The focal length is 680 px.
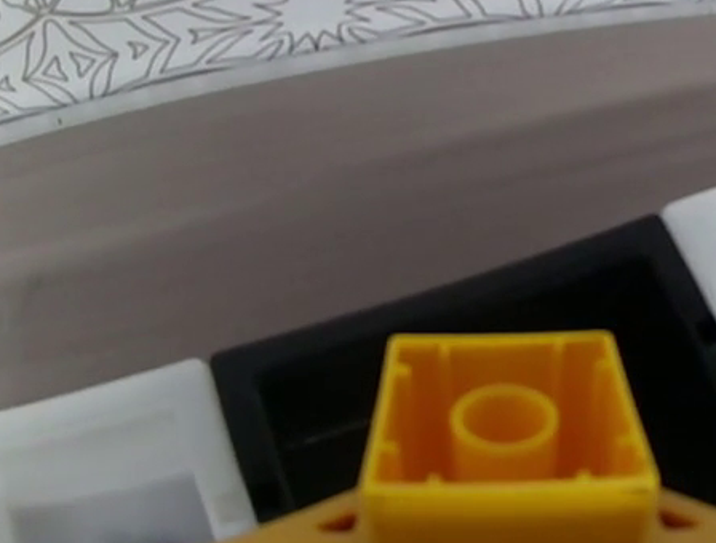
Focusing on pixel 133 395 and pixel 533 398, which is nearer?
pixel 533 398

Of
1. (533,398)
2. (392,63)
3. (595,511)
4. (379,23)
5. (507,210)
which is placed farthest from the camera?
(379,23)

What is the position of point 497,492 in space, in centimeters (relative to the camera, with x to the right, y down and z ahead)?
(1.4, 2.4, 6.7)

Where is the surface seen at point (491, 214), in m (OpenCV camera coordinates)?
(0.051, -0.022, 0.251)

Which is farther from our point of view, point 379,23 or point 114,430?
point 379,23

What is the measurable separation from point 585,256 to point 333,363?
0.218 ft

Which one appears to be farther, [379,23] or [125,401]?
[379,23]

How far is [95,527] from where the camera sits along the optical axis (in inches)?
8.08

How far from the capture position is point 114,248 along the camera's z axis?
0.251m

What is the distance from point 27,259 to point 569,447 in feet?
0.761

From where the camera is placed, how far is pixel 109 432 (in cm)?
15.5

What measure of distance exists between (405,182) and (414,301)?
112 millimetres

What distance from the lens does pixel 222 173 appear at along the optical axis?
0.262 metres

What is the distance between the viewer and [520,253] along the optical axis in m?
0.245

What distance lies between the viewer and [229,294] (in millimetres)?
242

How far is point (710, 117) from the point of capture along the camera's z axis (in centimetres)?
26.8

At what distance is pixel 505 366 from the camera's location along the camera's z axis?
9.2 cm

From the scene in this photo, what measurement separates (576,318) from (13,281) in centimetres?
21.6

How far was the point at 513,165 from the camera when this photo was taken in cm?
26.0

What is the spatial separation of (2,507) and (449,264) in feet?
0.637

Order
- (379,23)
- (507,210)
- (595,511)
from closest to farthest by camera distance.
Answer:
1. (595,511)
2. (507,210)
3. (379,23)

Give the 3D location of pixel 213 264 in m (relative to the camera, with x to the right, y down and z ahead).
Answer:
(-0.055, -0.002, 0.247)

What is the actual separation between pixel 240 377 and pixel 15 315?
0.483 ft
